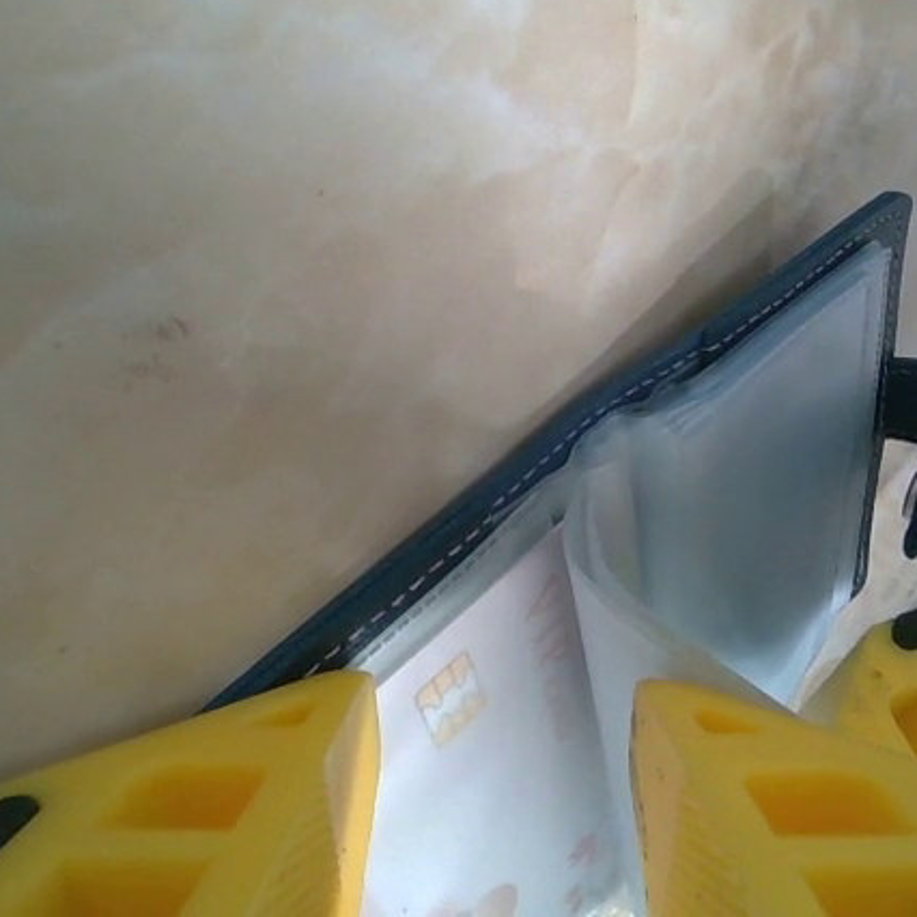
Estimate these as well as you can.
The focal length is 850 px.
Query: Work out how much the end effector should move sideways and vertically to point at the credit card seen at (x=459, y=735).
Result: left 0.6 cm, down 1.8 cm
Query: Along the tool's pointing axis, how far past the tip is the credit card seen at (x=459, y=735)?
Result: approx. 1.4 cm
